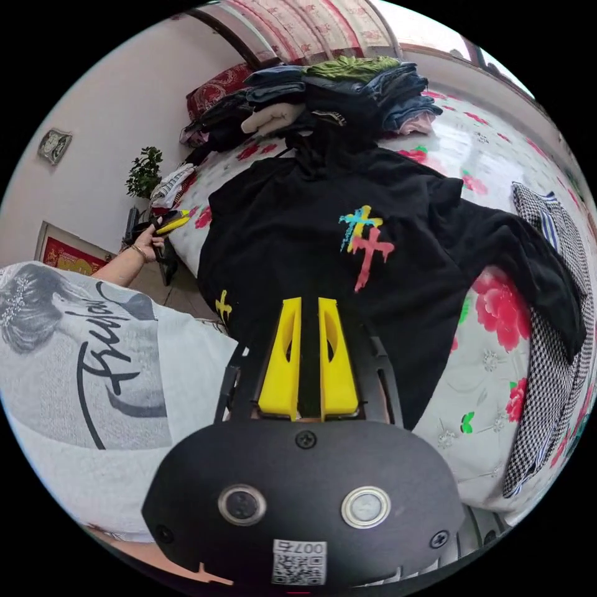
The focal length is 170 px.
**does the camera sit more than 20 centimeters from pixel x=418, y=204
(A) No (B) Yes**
(B) Yes

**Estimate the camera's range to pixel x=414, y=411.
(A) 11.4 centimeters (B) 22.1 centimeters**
(B) 22.1 centimeters

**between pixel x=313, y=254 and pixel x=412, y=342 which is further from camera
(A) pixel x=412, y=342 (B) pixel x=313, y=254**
(B) pixel x=313, y=254

